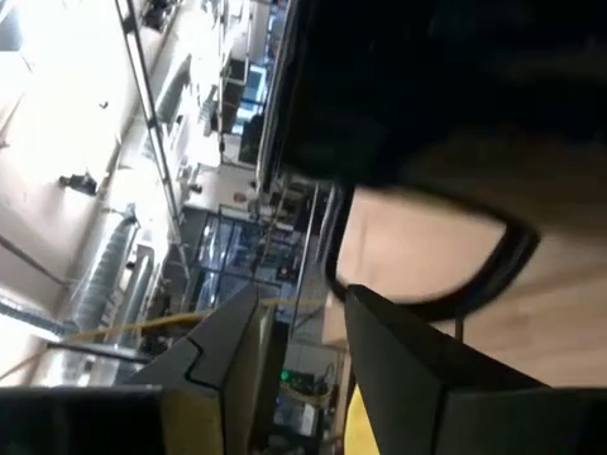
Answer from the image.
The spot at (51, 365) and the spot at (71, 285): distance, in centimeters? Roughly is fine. 74 centimeters
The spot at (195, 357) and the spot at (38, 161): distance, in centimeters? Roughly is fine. 353 centimeters
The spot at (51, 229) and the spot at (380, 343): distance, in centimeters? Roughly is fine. 386 centimeters
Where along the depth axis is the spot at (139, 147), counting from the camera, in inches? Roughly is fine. 158 inches
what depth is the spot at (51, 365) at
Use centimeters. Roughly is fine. 345 centimeters
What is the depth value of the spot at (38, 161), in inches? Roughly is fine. 115 inches
